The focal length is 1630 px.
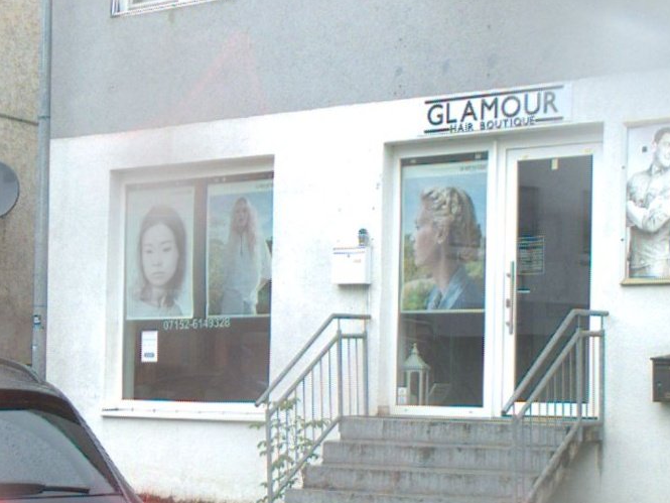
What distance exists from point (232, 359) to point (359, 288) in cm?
385

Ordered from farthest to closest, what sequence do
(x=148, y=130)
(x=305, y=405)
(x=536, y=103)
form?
(x=148, y=130) → (x=305, y=405) → (x=536, y=103)

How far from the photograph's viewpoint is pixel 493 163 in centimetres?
1448

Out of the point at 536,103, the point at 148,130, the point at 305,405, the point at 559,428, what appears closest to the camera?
the point at 559,428

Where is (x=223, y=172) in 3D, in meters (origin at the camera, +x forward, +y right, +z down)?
(16.17, -1.11, -0.74)

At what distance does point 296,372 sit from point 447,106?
274 cm

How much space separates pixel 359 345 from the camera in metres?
15.0

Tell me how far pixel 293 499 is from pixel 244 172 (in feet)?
12.2

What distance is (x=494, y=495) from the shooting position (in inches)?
500

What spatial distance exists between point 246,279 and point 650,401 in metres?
4.41

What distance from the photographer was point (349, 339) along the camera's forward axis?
1499 centimetres

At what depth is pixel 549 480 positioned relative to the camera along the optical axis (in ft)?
41.6

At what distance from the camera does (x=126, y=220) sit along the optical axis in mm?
16904

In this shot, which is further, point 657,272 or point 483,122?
point 483,122

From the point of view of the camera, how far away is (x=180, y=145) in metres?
16.3

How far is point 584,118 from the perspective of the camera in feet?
45.4

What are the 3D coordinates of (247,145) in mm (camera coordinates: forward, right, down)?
(15851, -852, -975)

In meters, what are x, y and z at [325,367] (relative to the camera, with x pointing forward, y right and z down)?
(15.08, -0.09, 1.03)

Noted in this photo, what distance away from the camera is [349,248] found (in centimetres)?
1499

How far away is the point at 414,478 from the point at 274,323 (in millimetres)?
2797

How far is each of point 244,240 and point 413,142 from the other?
206 cm

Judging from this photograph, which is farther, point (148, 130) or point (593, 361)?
point (148, 130)
